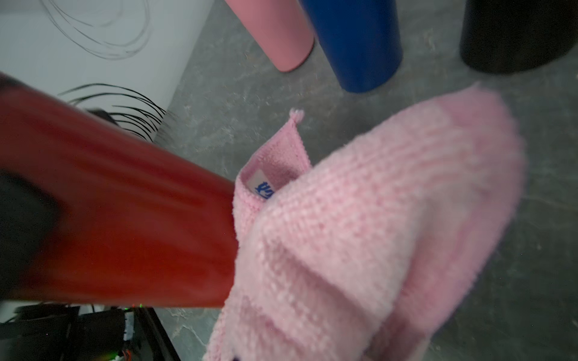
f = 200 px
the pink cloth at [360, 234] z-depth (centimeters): 4.5
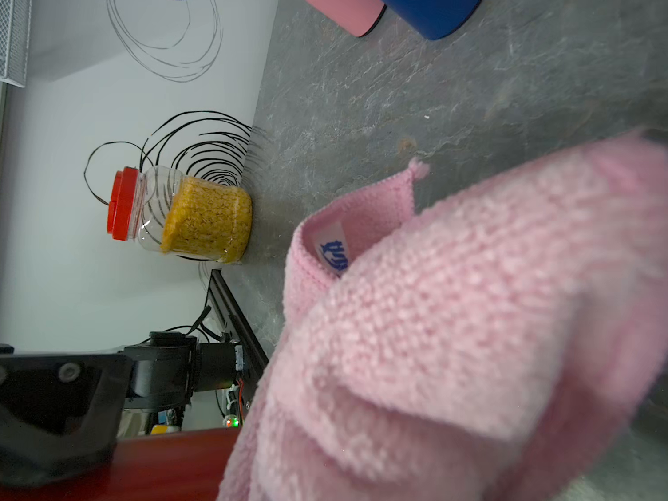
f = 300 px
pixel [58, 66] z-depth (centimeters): 51.8
